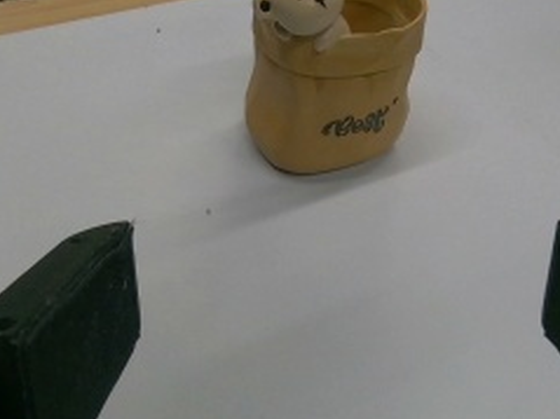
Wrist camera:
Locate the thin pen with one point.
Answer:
I don't see any thin pen in this image.
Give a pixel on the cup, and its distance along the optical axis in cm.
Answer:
[336, 71], 21.8 centimeters
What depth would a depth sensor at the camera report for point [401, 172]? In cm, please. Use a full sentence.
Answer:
From where the picture was taken, point [401, 172] is about 26.6 centimeters away.
